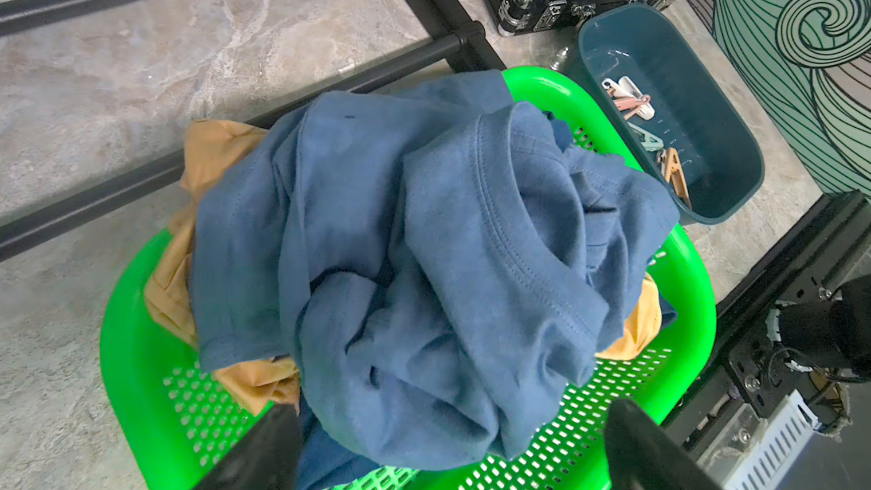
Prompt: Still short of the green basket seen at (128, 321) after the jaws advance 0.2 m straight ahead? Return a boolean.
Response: false

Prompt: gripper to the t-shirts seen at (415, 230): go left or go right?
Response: left

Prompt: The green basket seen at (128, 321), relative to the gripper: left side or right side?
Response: left

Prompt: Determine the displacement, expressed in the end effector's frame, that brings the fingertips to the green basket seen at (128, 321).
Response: left 0.170 m, down 0.059 m and forward 0.091 m

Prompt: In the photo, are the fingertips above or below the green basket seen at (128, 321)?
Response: below

